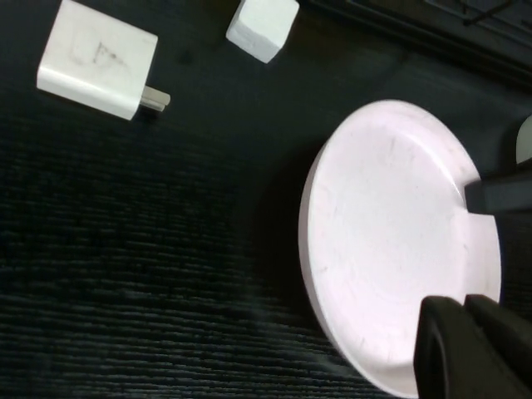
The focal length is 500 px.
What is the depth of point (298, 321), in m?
0.328
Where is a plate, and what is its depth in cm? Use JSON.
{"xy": [391, 237], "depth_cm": 35.4}
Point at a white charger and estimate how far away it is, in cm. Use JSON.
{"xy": [95, 64], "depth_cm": 27.3}
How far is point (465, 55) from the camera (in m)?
0.426
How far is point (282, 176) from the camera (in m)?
0.343
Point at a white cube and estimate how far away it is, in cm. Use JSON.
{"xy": [261, 24], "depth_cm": 32.8}
